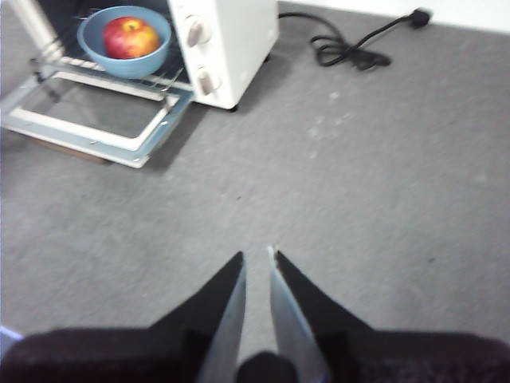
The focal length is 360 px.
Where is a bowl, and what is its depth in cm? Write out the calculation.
Pixel: (130, 68)
Edges: (77, 32), (168, 49)
Size in the image = sqrt((168 - 77)^2 + (49 - 32)^2) = 93 px
Actual size ≈ 11.9 cm
Depth = focal length * actual size / size in the image = 360 * 11.9 / 93 = 46.1 cm
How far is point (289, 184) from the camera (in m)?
0.49
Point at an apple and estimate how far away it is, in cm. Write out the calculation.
Pixel: (130, 37)
Edges: (105, 42), (155, 32)
Size in the image = sqrt((155 - 105)^2 + (42 - 32)^2) = 51 px
Actual size ≈ 6.9 cm
Depth = focal length * actual size / size in the image = 360 * 6.9 / 51 = 48.7 cm
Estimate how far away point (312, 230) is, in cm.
45.1
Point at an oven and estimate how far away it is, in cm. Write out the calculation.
Pixel: (80, 108)
Edges: (23, 83), (249, 83)
Size in the image = 249 - 23 = 226 px
Actual size ≈ 36.8 cm
Depth = focal length * actual size / size in the image = 360 * 36.8 / 226 = 58.6 cm
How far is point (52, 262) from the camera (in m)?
0.44
